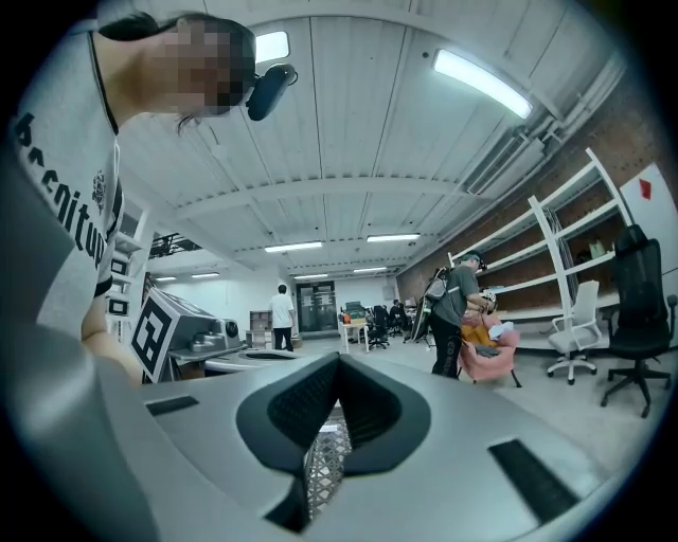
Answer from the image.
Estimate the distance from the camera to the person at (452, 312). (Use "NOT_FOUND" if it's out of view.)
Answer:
111 cm
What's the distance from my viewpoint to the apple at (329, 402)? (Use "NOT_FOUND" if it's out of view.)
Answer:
NOT_FOUND
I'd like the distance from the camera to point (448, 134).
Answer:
126 cm
